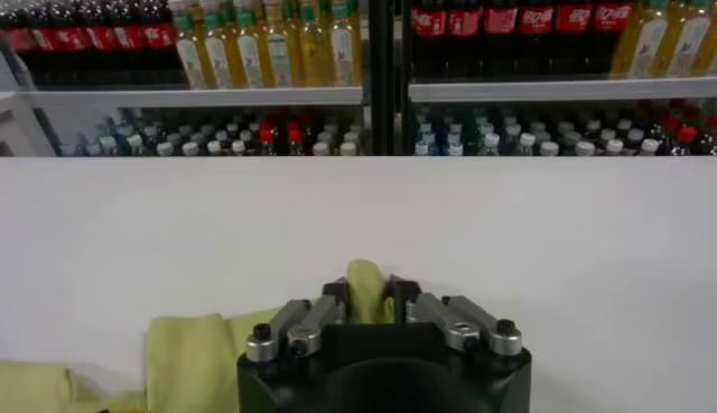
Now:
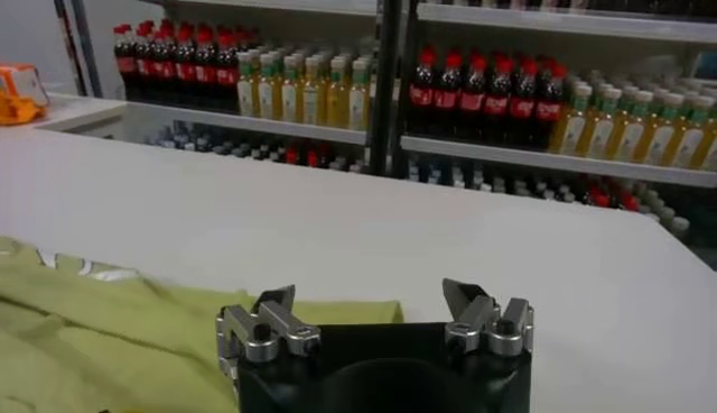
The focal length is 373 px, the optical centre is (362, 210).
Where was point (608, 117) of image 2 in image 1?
[701, 12]
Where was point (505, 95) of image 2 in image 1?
[550, 4]
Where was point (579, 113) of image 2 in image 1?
[658, 14]
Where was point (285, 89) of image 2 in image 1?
[241, 42]
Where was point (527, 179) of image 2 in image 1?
[572, 117]
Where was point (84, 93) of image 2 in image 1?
out of view
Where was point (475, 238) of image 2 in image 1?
[655, 270]
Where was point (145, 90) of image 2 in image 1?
[57, 73]
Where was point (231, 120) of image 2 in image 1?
[178, 97]
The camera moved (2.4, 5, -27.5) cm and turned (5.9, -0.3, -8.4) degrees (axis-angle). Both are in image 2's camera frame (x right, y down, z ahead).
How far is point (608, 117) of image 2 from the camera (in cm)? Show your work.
In image 1: (701, 12)
Lens distortion: small
With the camera's turn undone = (701, 12) rotated by (-5.9, 0.3, 8.4) degrees = (712, 107)
Parallax in x = 712 - 608 = 104 px
Pixels from centre = 712 - 362 = 350 px
Depth = (focal length * move right - pixels from centre * move ahead) / parallax = (373 * 2.4 - 350 * (-27.5)) / 104 = (895.2 - (-9625)) / 104 = 10520.2 / 104 = 101.2 cm
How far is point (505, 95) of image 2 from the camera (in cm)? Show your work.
In image 1: (550, 4)
Lens distortion: small
With the camera's turn undone = (550, 4) rotated by (-5.9, 0.3, 8.4) degrees = (568, 79)
Parallax in x = 568 - 505 = 63 px
Pixels from centre = 568 - 362 = 206 px
Depth = (focal length * move right - pixels from centre * move ahead) / parallax = (373 * 2.4 - 206 * (-27.5)) / 63 = (895.2 - (-5665)) / 63 = 6560.2 / 63 = 104.1 cm
